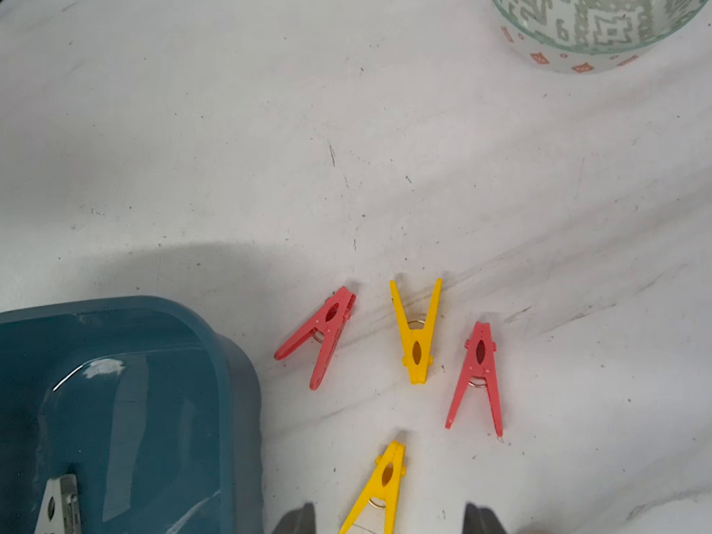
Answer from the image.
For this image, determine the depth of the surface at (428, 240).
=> Roughly 26.4 centimeters.
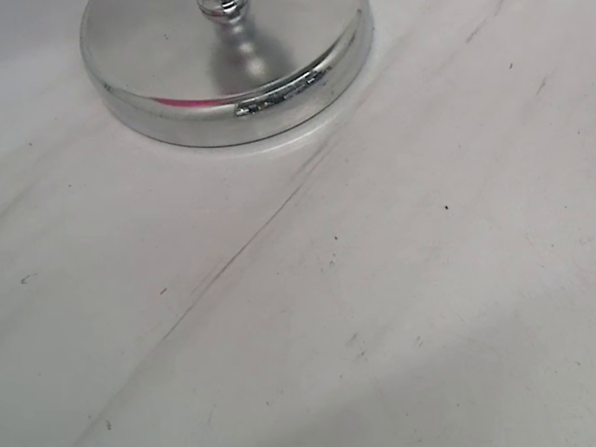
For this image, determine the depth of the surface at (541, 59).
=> Roughly 29.1 centimeters.
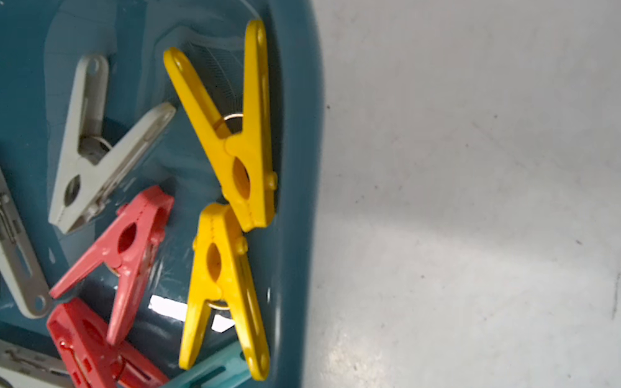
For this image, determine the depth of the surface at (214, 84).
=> Roughly 12.5 centimeters.
